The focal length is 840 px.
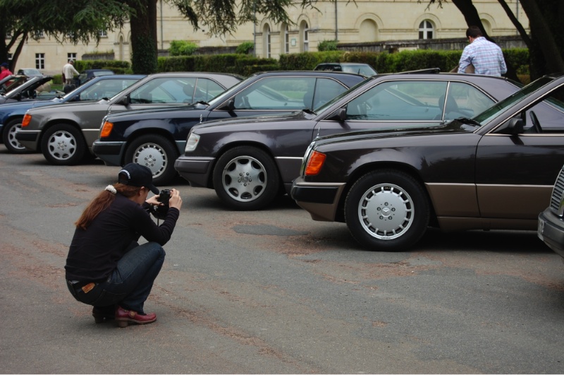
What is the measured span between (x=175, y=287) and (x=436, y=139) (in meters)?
2.85

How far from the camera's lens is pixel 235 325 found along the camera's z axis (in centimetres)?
580

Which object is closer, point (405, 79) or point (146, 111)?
point (405, 79)

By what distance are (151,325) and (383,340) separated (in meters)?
1.61

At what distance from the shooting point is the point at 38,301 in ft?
21.3

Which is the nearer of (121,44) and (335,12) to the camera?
(335,12)

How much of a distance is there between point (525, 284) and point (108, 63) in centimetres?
5553

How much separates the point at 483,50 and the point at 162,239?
8573 mm

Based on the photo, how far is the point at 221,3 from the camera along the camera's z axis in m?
28.5

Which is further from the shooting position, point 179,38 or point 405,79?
point 179,38

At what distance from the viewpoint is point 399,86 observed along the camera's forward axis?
9539 mm

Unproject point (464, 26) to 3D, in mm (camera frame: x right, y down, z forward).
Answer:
(12414, -10907, 57281)

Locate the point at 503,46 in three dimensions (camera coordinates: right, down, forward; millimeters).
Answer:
(11376, -7235, 43312)

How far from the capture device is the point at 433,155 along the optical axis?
791 cm

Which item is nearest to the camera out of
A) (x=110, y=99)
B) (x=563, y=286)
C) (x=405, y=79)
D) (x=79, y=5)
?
(x=563, y=286)

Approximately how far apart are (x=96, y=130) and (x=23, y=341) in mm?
10229

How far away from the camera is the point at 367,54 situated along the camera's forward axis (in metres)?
43.2

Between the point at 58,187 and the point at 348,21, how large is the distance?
44079 mm

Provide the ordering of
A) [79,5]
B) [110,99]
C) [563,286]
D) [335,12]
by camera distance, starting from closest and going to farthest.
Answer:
[563,286] < [110,99] < [79,5] < [335,12]

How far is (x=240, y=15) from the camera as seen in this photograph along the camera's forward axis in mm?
28344

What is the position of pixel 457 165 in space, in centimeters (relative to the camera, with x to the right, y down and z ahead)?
(163, -20, 784)

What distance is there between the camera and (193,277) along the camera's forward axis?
7227 millimetres

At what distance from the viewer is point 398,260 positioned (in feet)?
25.5
